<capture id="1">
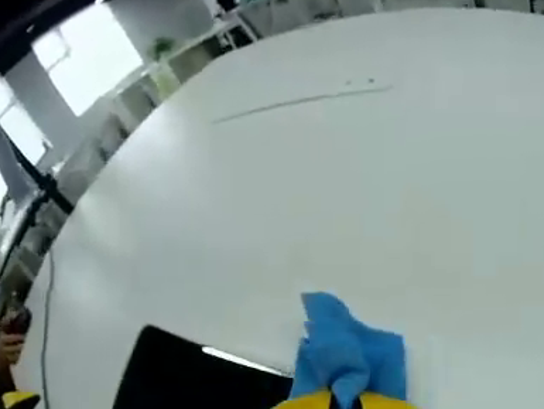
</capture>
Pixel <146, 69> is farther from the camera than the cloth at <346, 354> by 3893 millimeters.
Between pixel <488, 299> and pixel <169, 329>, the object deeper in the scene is pixel <169, 329>.
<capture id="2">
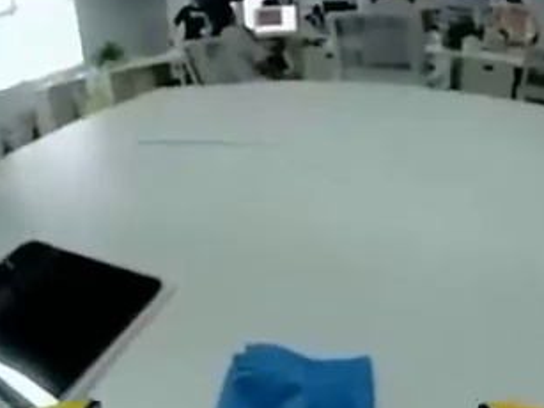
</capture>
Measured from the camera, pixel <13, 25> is 3778 millimeters away.
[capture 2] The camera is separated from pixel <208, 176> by 496 millimeters.
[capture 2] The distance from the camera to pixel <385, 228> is 348 millimeters.
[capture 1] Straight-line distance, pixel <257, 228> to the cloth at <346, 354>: 176 millimeters.
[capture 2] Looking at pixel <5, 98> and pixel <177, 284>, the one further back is pixel <5, 98>.
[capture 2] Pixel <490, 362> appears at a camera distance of 196 millimeters.
